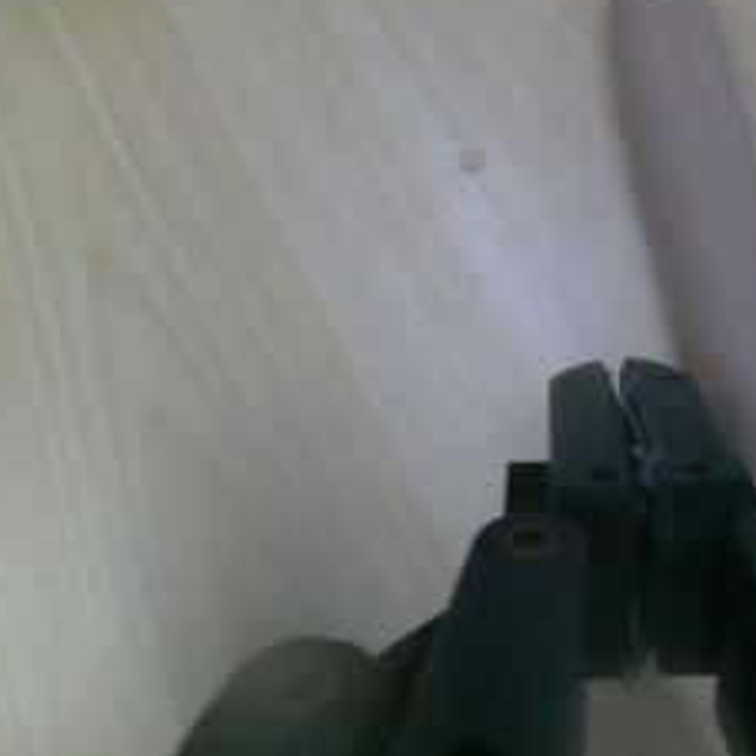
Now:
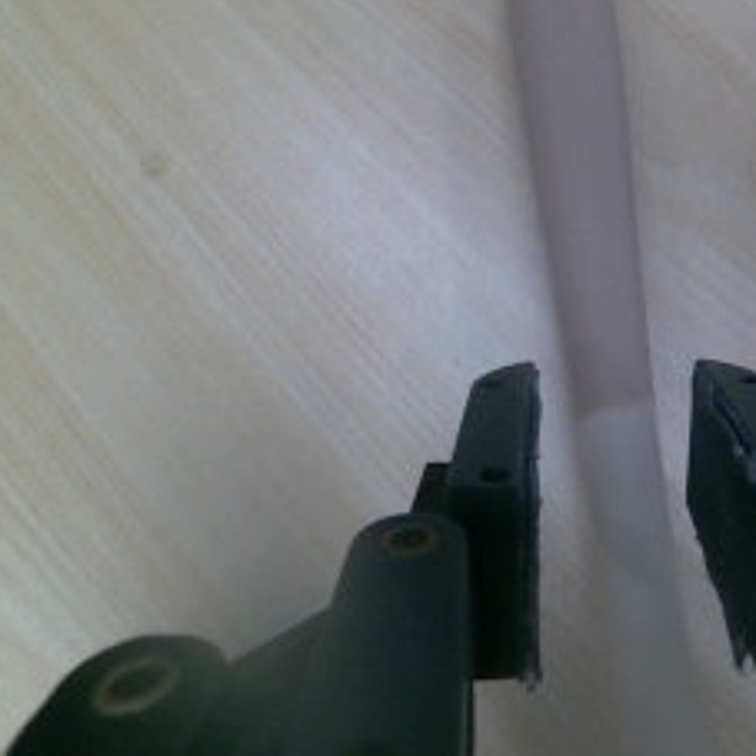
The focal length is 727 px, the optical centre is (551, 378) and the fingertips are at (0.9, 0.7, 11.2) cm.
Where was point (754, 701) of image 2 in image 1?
out of view
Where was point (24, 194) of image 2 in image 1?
[341, 168]
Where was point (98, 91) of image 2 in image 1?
[425, 79]
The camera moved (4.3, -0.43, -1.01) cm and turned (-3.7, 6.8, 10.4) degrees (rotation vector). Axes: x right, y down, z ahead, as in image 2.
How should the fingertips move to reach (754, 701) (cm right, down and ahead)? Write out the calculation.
In image 1: out of view, so can't triangulate
Depth ≈ 12.6 cm
Right of the camera = (x − centre x) × depth ÷ focal length = (754 − 551) × 12.6 ÷ 727 = 3.5 cm
Down from the camera = (y − centre y) × depth ÷ focal length = (701 − 378) × 12.6 ÷ 727 = 5.6 cm
Offset = (right, down, depth) − fingertips = (3.5, 5.6, 12.6) − (0.9, 0.7, 11.2) = (2.6, 4.9, 1.4) cm
If I closed now, would that point be between the fingertips? no
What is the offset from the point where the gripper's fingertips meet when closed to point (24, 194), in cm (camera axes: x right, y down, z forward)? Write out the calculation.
In image 1: (341, 168)
Lens distortion: small
Corrected for the turn = (341, 168) rotated by (3.7, -6.8, -10.4) degrees = (197, 158)
Disparity in x = 197 − 24 = 173 px
Pixels from centre = 197 − 551 = -354 px
Depth = (focal length × move right − pixels from centre × move ahead) ÷ disparity = (727 × 4.3 − (-354) × (-1.01)) ÷ 173 = (3126.1 − 357.54) ÷ 173 = 2768.56 ÷ 173 = 16.0 cm
Right of the camera = (x − centre x) × depth ÷ focal length = (24 − 551) × 16.0 ÷ 727 = -11.6 cm
Down from the camera = (y − centre y) × depth ÷ focal length = (194 − 378) × 16.0 ÷ 727 = -4.0 cm
Offset = (right, down, depth) − fingertips = (-11.6, -4.0, 16.0) − (0.9, 0.7, 11.2) = (-12.5, -4.7, 4.8) cm
If I closed now, would that point be between the fingertips? no
